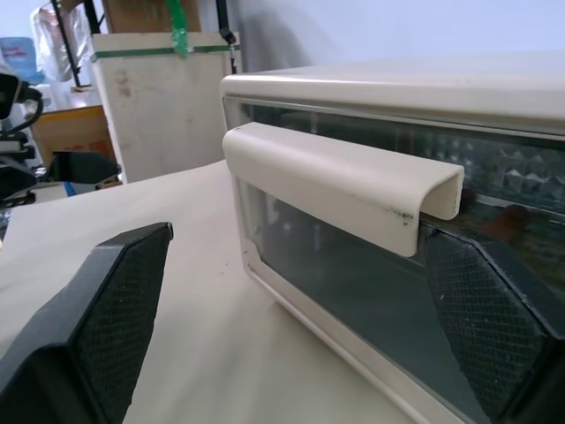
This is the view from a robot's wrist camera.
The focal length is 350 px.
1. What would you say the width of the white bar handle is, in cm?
3.5 cm
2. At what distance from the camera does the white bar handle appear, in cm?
12.1 cm
